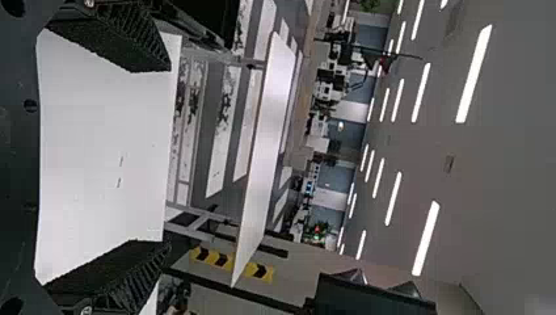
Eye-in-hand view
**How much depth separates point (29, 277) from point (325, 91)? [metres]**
9.18 meters

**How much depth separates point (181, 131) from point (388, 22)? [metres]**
10.69 meters

